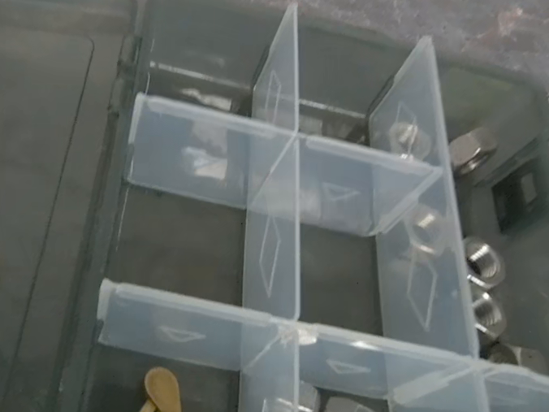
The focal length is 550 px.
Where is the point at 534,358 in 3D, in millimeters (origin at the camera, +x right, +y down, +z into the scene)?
(99, 58, 246)

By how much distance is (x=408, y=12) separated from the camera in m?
0.38

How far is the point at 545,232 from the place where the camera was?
10.49 inches

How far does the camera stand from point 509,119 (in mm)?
303

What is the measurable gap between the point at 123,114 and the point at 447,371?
5.53 inches

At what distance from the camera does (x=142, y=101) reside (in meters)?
0.20

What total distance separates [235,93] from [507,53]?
19.7 cm

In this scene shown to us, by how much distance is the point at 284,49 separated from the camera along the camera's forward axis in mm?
248

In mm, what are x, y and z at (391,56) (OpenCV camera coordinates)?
(50, -65, 278)

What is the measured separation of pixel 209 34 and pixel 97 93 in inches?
2.34

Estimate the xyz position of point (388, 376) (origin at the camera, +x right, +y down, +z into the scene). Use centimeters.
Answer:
(3.7, 5.7, 20.6)

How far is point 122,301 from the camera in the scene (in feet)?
0.53

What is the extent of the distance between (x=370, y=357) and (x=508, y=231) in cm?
12.5

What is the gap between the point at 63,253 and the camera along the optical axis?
0.697ft

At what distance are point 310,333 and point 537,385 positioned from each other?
8.2 centimetres

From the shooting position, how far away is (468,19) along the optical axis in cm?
39.6

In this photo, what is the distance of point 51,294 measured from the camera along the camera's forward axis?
0.20m
